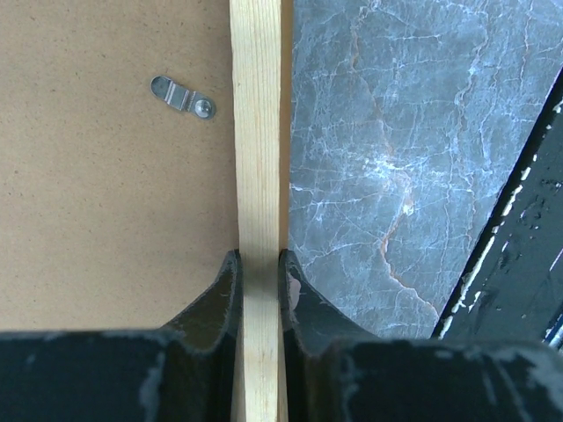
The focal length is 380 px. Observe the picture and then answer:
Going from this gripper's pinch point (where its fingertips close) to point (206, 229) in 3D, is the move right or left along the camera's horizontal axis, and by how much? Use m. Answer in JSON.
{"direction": "left", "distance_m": 0.034}

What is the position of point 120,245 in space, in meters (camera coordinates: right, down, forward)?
(-0.093, 0.020, 0.216)

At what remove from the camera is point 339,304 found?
234 mm

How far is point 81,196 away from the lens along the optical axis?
0.205m

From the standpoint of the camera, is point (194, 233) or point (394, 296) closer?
point (194, 233)

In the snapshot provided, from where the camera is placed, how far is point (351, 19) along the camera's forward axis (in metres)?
0.169

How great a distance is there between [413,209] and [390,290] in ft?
0.174

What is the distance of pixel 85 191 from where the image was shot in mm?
203

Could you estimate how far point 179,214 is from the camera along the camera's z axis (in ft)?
0.670

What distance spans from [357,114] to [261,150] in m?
0.081

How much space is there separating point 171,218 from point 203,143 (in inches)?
1.87

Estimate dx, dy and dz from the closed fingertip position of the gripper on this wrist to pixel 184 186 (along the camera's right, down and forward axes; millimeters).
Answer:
(-44, -32, 48)

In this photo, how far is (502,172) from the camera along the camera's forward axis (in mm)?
194

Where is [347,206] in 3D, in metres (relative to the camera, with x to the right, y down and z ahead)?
(0.035, -0.003, 0.206)

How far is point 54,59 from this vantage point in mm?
174

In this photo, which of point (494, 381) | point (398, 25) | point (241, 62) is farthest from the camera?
point (398, 25)

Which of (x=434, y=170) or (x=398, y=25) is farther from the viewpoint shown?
(x=434, y=170)

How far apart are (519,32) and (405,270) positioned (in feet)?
0.419

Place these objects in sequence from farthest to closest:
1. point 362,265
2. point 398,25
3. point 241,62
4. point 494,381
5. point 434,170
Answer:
point 362,265 > point 434,170 > point 398,25 > point 241,62 > point 494,381

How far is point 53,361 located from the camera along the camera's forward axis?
32mm

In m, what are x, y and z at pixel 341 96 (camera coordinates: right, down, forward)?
(0.029, -0.055, 0.183)

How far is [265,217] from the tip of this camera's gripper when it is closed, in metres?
0.024

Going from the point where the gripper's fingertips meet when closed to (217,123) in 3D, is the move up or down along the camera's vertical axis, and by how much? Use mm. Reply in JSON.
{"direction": "up", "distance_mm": 61}

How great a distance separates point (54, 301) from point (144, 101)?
0.151 meters

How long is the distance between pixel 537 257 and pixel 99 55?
0.247m

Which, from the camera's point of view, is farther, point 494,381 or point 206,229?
point 206,229

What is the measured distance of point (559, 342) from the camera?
0.754 feet
